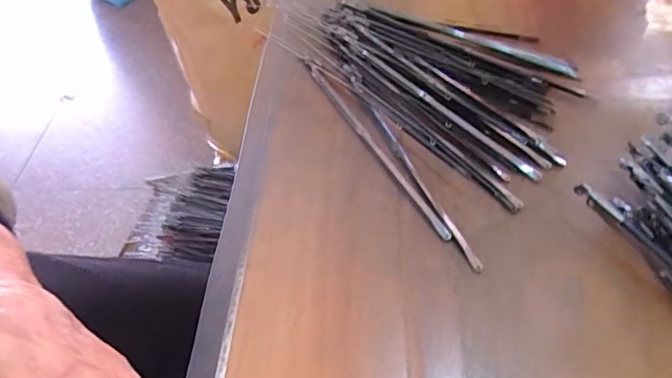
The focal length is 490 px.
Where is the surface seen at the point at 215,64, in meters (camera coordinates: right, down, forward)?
(-0.202, -0.208, 0.844)

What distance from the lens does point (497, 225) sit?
262 mm

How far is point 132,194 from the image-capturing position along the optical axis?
1124 millimetres

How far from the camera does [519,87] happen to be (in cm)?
33.3

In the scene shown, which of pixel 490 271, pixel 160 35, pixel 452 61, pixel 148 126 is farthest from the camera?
pixel 160 35

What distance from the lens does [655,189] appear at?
25.0cm

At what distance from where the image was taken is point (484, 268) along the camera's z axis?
0.244m

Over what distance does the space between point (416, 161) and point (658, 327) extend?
151mm

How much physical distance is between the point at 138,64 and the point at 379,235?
1.382m

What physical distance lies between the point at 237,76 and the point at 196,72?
0.314ft

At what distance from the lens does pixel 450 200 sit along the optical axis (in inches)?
10.90

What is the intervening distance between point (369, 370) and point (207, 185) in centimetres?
76.0

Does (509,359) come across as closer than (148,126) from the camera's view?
Yes

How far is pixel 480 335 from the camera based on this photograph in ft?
0.724

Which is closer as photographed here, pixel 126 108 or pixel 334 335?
pixel 334 335

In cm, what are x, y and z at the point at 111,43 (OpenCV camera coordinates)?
(-72.7, -47.1, 165.8)

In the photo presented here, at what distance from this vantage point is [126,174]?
1149mm

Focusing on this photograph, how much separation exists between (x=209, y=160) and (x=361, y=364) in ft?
3.353

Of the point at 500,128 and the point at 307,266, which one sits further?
the point at 500,128

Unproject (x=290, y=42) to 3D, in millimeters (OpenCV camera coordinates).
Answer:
(-35, -114, 391)

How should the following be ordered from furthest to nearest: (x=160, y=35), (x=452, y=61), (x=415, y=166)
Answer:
(x=160, y=35), (x=452, y=61), (x=415, y=166)

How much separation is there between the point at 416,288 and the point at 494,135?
0.117 meters

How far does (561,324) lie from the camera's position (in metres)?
0.221
